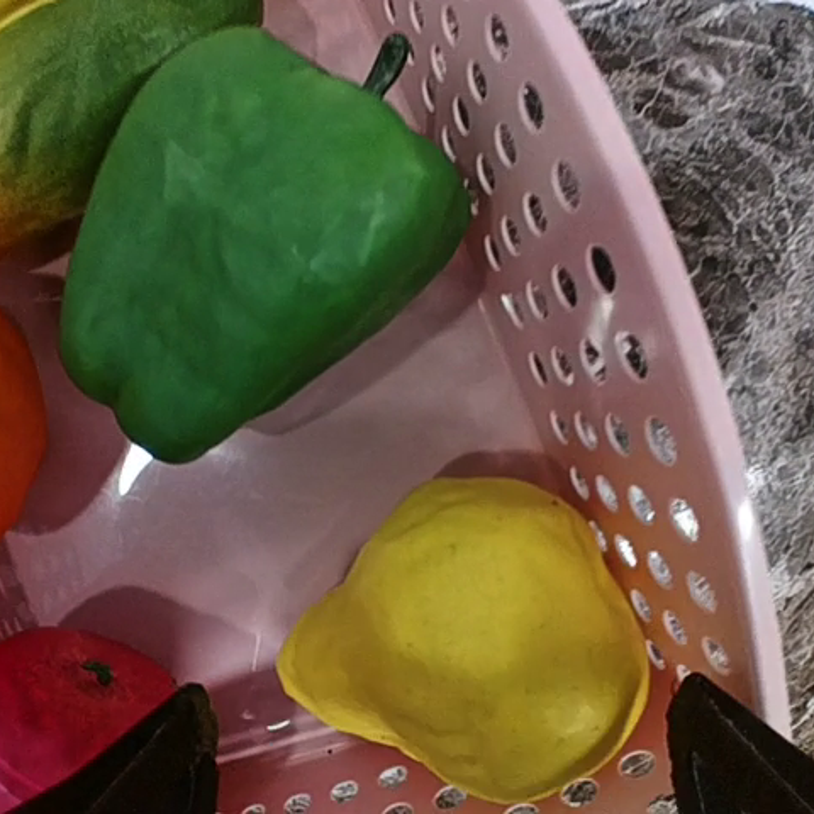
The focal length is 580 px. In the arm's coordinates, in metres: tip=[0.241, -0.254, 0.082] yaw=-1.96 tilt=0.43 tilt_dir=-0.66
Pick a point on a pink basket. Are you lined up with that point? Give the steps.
Pink basket: at (553, 363)
Spot straight below the gripper: (443, 711)
Gap right in the image ≈ 0.028 m
Gap up in the image ≈ 0.063 m
Image right, in the arm's axes = (cos(yaw), sin(yaw)) = (cos(-1.96), sin(-1.96)) = (-0.379, -0.925)
Image up, in the arm's axes = (-sin(yaw), cos(yaw)) = (0.925, -0.379)
Move = gap right × image right + gap up × image up = 0.028 × (-0.379, -0.925) + 0.063 × (0.925, -0.379) = (0.048, -0.050) m
New position = tip + move = (0.241, -0.254) + (0.048, -0.050) = (0.289, -0.304) m
Length of the move = √(0.048² + (-0.050)²) = 0.069 m
Lined up (within 0.02 m)? 0.069 ≥ 0.02, so no
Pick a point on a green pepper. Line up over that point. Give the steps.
Green pepper: at (270, 212)
Spot straight below the gripper: (443, 711)
Gap right in the image ≈ -0.027 m
Gap up in the image ≈ 0.085 m
Image right, in the arm's axes = (cos(yaw), sin(yaw)) = (cos(-1.96), sin(-1.96)) = (-0.379, -0.925)
Image up, in the arm's axes = (-sin(yaw), cos(yaw)) = (0.925, -0.379)
Move = gap right × image right + gap up × image up = -0.027 × (-0.379, -0.925) + 0.085 × (0.925, -0.379) = (0.089, -0.007) m
New position = tip + move = (0.241, -0.254) + (0.089, -0.007) = (0.330, -0.261) m
Length of the move = √(0.089² + (-0.007)²) = 0.089 m
Lined up already (within 0.02 m)? 0.089 ≥ 0.02, so no
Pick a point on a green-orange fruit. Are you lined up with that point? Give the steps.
Green-orange fruit: at (7, 136)
Spot straight below the gripper: (443, 711)
Gap right in the image ≈ -0.092 m
Gap up in the image ≈ 0.115 m
Image right, in the arm's axes = (cos(yaw), sin(yaw)) = (cos(-1.96), sin(-1.96)) = (-0.379, -0.925)
Image up, in the arm's axes = (-sin(yaw), cos(yaw)) = (0.925, -0.379)
Move = gap right × image right + gap up × image up = -0.092 × (-0.379, -0.925) + 0.115 × (0.925, -0.379) = (0.141, 0.042) m
New position = tip + move = (0.241, -0.254) + (0.141, 0.042) = (0.382, -0.212) m
Length of the move = √(0.141² + 0.042²) = 0.147 m
Lined up (within 0.02 m)? 0.147 ≥ 0.02, so no
